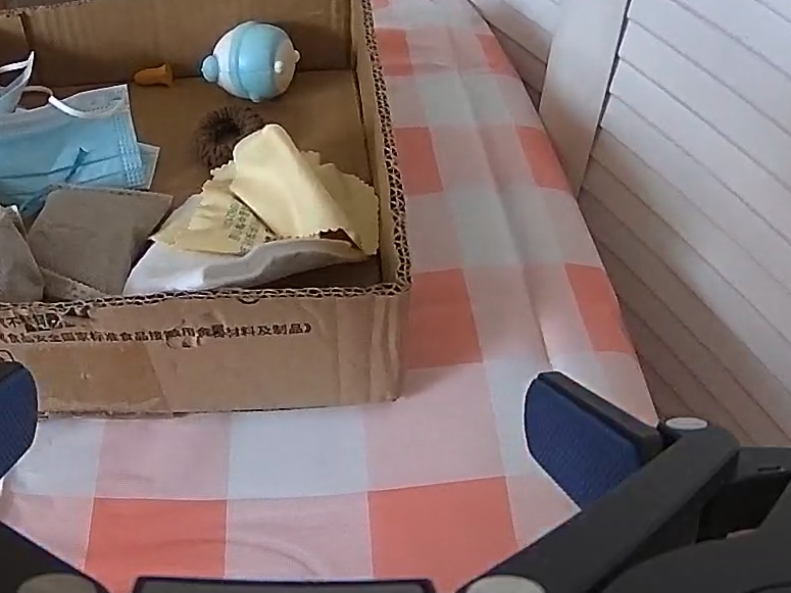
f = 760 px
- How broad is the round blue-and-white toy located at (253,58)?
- approximately 4.8 cm
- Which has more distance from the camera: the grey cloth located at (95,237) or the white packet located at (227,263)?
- the grey cloth
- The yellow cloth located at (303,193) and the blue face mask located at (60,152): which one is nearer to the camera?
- the yellow cloth
